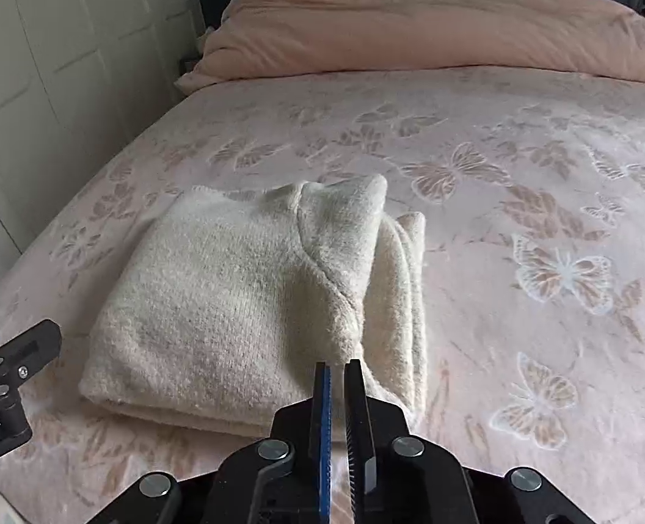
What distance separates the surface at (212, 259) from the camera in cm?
28.5cm.
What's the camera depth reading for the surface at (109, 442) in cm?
24.1cm.
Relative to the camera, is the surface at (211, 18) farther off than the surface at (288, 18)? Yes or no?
Yes.
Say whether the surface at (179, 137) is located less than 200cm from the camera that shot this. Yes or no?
Yes.
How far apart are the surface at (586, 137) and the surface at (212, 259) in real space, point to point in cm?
62.2cm.
